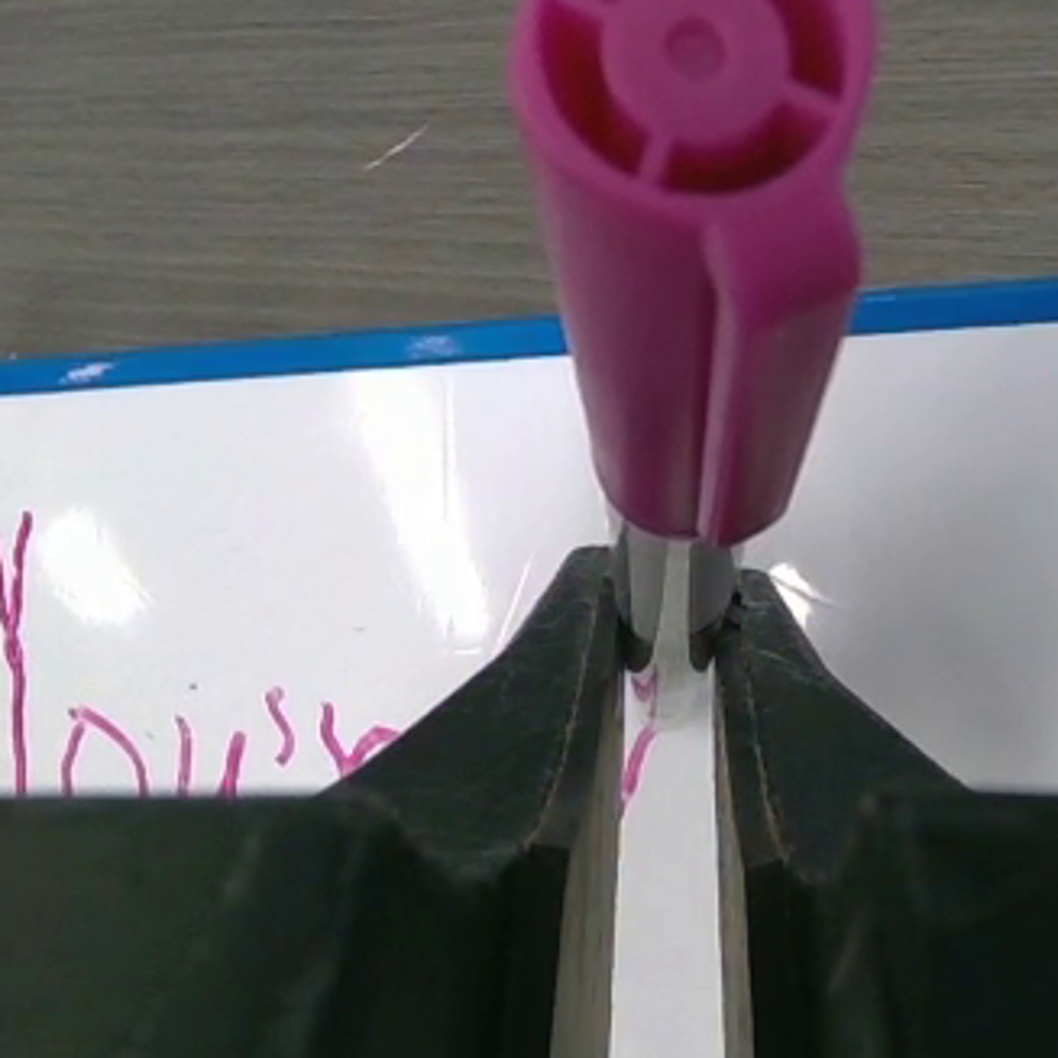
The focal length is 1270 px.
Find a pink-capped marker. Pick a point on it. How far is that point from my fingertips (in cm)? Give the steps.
Where the fingertips would meet: pixel (670, 595), depth ≈ 14.9 cm
Pink-capped marker: pixel (694, 63), depth ≈ 5.3 cm
Ahead = object depth − fingertip depth = 5.3 − 14.9 = -9.6 cm
Right of the fingertips ≈ 0.3 cm
Down from the fingertips ≈ -3.4 cm
Straight-line distance = √(ahead² + right² + down²) = √((-9.6)² + 0.3² + (-3.4)²) = 10.2 cm
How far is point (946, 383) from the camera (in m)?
0.173
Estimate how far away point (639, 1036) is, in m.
0.207
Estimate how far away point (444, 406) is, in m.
0.195
